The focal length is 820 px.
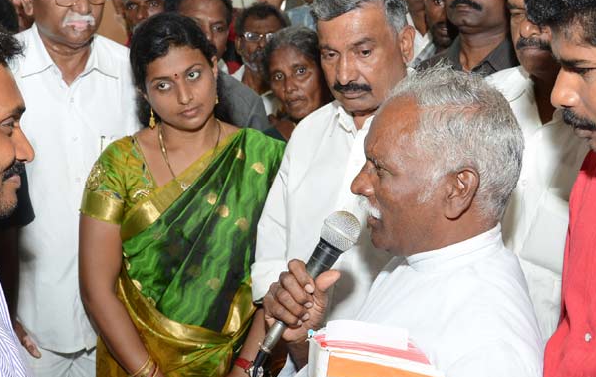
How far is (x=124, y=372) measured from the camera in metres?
2.60

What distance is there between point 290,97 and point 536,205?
1.67 m

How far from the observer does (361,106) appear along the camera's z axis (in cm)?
237

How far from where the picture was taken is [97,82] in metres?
2.90

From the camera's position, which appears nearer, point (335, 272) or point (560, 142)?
point (335, 272)

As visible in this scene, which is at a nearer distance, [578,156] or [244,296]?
[578,156]

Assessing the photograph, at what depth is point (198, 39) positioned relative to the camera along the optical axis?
2.63 metres

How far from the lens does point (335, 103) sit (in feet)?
8.18

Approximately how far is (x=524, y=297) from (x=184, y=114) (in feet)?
4.32

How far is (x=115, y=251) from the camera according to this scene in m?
2.54

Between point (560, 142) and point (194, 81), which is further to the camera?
point (194, 81)

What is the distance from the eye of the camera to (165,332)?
2.58 meters

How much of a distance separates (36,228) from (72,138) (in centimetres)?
34

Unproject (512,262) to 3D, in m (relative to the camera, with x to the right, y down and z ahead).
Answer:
(0.43, 0.15, 1.67)

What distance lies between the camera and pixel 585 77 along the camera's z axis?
1415 millimetres

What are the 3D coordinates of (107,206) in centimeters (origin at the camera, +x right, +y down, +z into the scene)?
(-59, 6, 251)

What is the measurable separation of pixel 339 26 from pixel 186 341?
1.08 m

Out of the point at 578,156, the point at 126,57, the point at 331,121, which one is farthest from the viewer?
the point at 126,57

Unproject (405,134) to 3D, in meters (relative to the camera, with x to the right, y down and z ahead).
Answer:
(0.21, -0.11, 1.62)

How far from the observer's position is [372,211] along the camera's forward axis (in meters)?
1.72

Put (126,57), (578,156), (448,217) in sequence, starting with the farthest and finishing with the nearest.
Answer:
(126,57) → (578,156) → (448,217)

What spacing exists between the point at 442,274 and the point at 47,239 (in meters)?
1.58

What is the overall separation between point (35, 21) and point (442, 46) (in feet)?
6.22
